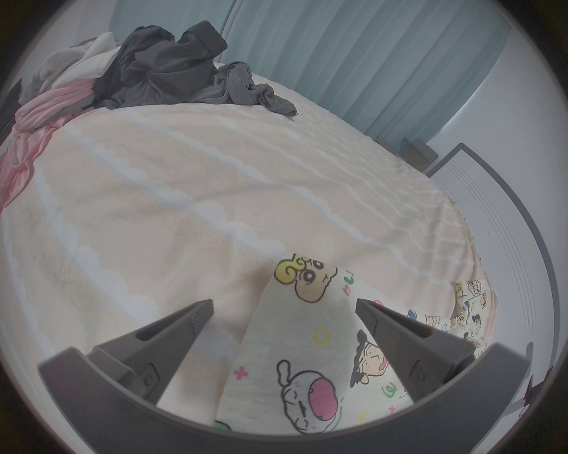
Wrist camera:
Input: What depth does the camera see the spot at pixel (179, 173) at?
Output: About 11.9 cm
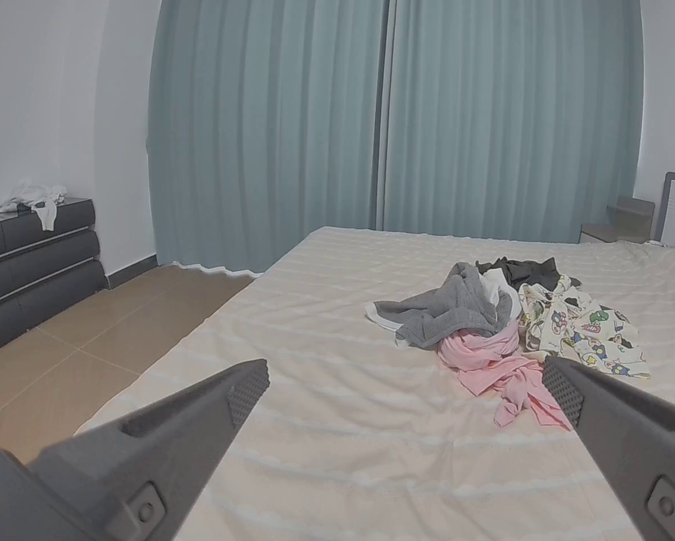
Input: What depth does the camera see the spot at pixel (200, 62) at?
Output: About 153.4 cm
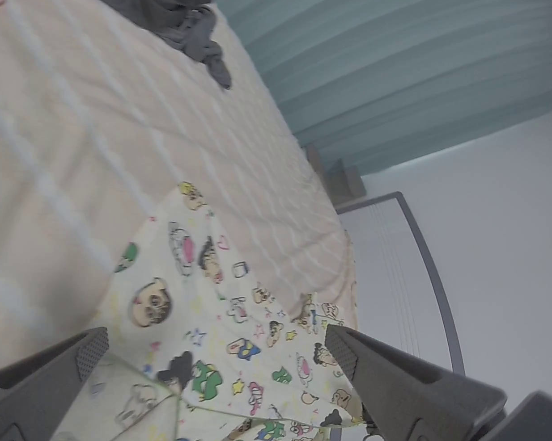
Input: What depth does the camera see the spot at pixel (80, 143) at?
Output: About 15.8 cm
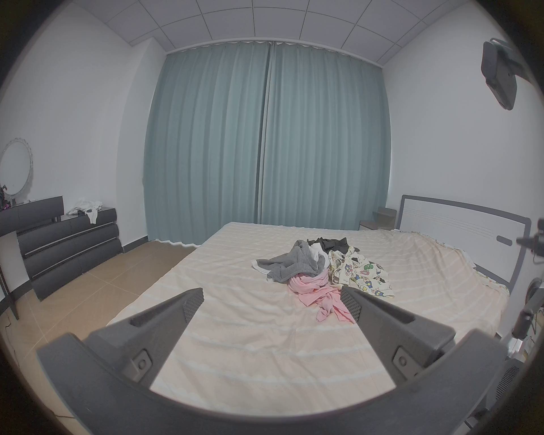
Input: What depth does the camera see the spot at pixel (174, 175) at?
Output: About 158.0 cm
